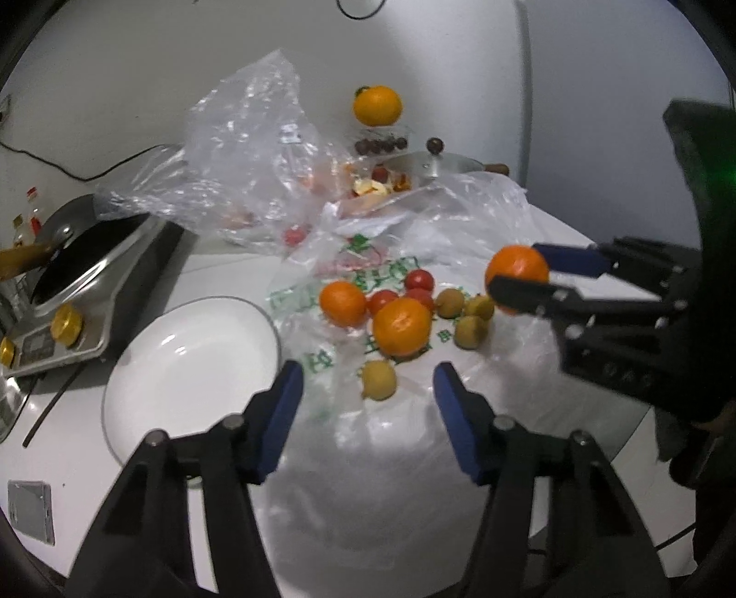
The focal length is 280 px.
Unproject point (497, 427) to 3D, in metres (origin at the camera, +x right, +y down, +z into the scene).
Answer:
(0.038, 0.038, 0.069)

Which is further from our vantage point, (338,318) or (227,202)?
(227,202)

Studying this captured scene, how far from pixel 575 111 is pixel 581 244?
1.051ft

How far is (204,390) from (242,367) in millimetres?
39

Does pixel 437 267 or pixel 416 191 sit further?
pixel 437 267

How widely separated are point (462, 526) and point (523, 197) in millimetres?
288

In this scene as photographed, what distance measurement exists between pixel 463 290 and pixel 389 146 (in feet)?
1.280

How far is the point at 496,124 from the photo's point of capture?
26.39 inches

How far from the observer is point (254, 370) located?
0.202 meters

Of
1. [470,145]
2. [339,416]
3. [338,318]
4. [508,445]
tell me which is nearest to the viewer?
[508,445]

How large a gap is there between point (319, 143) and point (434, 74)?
46.7 cm

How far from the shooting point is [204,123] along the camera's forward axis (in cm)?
22.6

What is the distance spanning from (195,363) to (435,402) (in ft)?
0.661

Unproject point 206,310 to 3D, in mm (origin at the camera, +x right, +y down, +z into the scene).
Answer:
(-152, 12, 238)

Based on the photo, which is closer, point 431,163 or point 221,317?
point 221,317

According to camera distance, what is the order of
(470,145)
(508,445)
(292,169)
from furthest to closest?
(470,145) > (292,169) > (508,445)

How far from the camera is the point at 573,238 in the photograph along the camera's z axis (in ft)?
1.107

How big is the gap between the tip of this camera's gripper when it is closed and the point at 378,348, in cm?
9.4

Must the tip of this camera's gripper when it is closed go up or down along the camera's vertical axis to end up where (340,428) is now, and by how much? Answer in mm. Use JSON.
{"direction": "down", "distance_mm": 51}

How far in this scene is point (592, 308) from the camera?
3.41 inches

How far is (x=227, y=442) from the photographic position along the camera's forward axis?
63mm

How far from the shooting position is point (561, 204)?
0.508 m

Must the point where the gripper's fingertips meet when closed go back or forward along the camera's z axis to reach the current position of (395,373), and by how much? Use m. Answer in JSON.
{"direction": "forward", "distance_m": 0.057}

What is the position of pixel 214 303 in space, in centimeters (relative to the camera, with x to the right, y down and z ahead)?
(-14.3, 0.6, 23.8)

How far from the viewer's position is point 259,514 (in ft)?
0.402

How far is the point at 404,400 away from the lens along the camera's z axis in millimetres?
185

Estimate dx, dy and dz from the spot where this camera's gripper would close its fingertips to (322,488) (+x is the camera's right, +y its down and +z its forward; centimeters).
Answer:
(-2.6, 7.8, 0.6)
